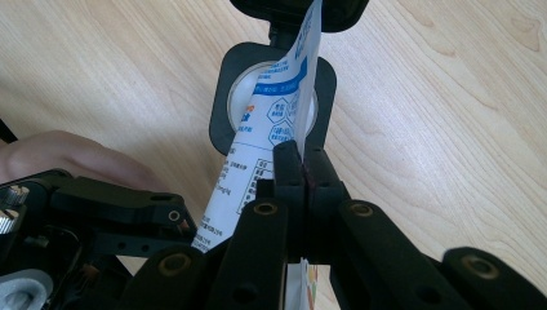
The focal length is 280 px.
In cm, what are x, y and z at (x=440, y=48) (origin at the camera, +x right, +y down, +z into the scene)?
(15.3, -9.7, 25.4)

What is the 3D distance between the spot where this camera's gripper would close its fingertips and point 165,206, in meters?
0.064

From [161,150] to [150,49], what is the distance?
0.302 feet

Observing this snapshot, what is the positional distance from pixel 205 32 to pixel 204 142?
0.099 m

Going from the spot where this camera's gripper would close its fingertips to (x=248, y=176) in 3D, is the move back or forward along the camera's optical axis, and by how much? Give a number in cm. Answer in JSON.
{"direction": "forward", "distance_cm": 2.6}

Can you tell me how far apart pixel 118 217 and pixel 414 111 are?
0.249m

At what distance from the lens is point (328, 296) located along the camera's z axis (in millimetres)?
264

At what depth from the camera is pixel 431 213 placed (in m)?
0.261

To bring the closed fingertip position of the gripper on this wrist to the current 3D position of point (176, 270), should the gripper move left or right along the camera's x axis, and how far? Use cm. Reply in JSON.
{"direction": "left", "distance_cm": 2.8}

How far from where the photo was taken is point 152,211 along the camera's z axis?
0.423 ft

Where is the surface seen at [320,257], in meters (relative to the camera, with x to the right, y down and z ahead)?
(0.014, 0.030, 0.083)

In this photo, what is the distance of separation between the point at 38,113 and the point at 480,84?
408 mm

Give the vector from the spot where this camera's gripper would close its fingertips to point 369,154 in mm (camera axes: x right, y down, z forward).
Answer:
(80, -7, 146)

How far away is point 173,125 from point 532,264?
0.360 metres

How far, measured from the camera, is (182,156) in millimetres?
258

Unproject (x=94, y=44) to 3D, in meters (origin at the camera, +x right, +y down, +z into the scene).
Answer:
(-0.162, -0.100, 0.254)

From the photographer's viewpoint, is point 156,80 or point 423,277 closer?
point 423,277

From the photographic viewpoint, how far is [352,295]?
67 mm

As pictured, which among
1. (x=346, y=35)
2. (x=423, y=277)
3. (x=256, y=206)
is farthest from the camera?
(x=346, y=35)

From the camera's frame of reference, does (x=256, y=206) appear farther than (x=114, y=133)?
No

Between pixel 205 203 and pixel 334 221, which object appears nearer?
pixel 334 221

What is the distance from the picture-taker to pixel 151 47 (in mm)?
254

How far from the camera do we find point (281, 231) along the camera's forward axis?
0.211 ft

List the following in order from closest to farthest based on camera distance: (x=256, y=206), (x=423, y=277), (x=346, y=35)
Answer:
(x=423, y=277)
(x=256, y=206)
(x=346, y=35)

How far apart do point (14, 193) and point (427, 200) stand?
29.0 cm

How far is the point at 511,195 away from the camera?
10.26 inches

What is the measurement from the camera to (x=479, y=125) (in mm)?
257
